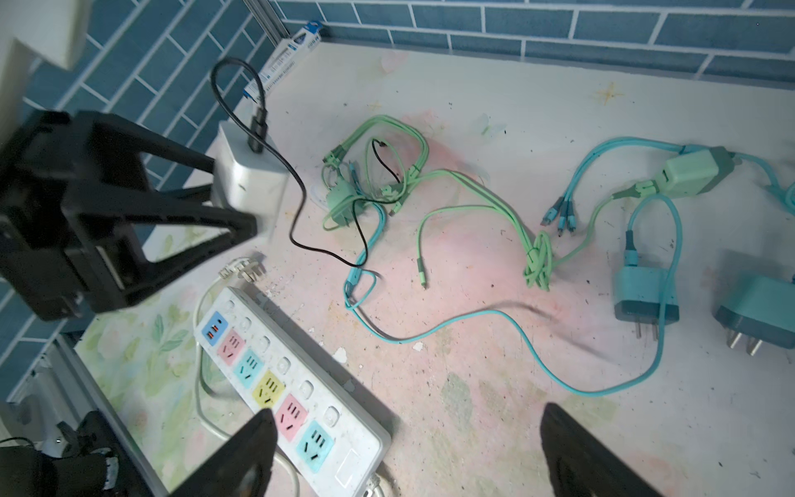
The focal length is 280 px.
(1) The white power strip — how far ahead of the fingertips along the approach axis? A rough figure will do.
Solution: 12cm
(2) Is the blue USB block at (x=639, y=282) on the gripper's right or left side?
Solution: Right
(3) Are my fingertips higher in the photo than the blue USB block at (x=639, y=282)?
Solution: No
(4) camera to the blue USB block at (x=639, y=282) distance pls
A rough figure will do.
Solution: 26cm
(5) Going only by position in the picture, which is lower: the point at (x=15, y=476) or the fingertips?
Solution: The point at (x=15, y=476)
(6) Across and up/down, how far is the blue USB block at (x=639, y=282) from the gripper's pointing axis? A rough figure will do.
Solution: Right: 22cm / down: 4cm
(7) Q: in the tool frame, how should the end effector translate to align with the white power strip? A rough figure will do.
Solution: Left: 7cm / down: 20cm
